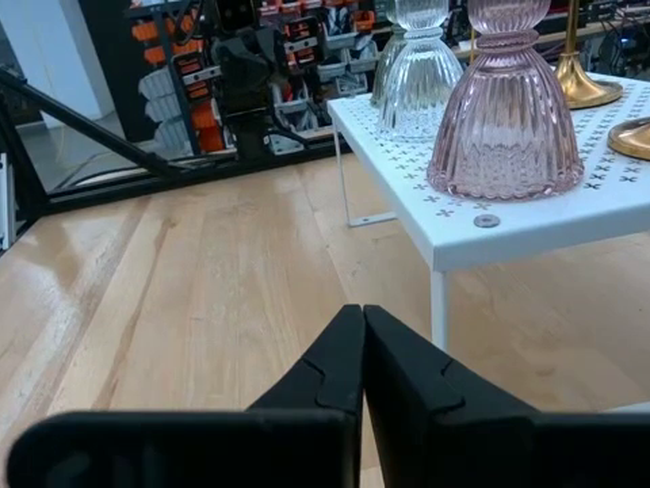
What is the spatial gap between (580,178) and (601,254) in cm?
23.3

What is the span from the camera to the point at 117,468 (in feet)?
0.115

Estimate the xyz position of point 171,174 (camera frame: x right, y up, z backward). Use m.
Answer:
(-0.249, 0.113, -0.699)

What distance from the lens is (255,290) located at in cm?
40.7

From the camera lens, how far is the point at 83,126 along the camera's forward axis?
64.2cm

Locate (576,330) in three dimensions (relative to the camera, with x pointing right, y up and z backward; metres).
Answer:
(0.175, -0.060, -0.305)

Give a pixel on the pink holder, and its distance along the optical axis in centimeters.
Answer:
[504,115], 17.9 centimeters

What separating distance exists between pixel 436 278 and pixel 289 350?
18.6cm

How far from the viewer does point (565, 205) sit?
17.7cm

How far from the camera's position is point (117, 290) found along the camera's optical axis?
446mm

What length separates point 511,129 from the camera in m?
0.179

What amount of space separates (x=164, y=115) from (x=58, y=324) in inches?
99.45

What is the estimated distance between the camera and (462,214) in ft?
0.606

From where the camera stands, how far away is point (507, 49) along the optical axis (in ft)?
0.587

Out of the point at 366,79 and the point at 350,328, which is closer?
the point at 350,328

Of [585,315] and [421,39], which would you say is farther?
[585,315]

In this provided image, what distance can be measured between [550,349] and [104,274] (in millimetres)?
441

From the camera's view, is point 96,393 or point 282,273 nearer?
point 96,393
